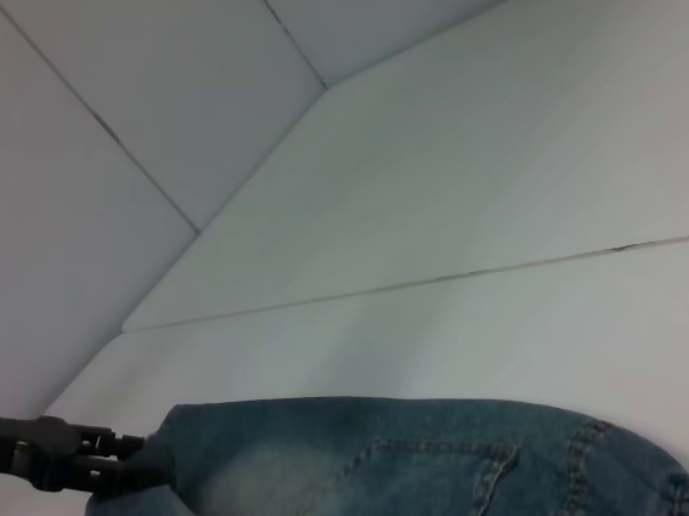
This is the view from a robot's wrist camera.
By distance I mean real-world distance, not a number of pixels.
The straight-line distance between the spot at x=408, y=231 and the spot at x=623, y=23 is 30.0 cm.
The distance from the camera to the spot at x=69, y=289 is 92.4 cm.
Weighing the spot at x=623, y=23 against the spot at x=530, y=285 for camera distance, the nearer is the spot at x=530, y=285.
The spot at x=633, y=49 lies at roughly 66.5 cm from the camera.
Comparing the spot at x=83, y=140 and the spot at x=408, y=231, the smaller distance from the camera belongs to the spot at x=408, y=231.
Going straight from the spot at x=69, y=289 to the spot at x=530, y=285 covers 63.7 cm.
